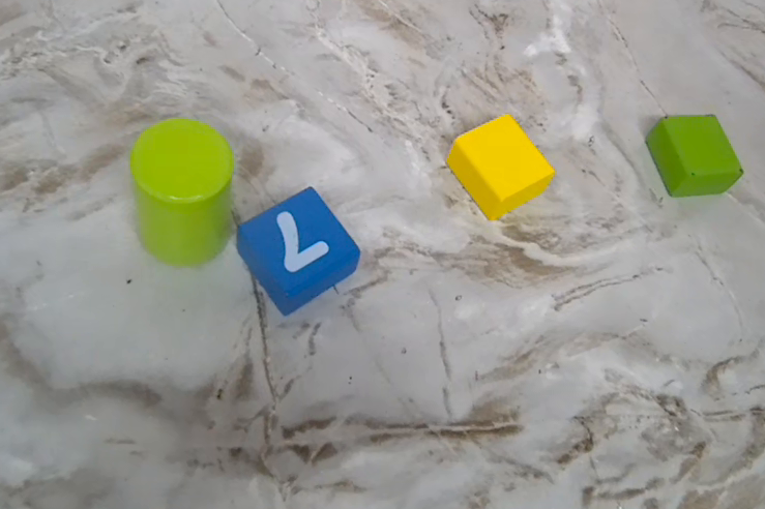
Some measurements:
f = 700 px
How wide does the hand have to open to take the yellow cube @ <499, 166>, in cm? Around 3.2 centimeters, I'd say.
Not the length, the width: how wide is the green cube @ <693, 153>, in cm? 3.2 centimeters wide.
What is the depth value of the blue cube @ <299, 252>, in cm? Around 22.9 centimeters.
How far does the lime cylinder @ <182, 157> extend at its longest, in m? Probably 0.044 meters.
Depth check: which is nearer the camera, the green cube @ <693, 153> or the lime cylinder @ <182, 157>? The lime cylinder is closer.
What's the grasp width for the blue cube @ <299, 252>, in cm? Best guess: 3.2 centimeters.
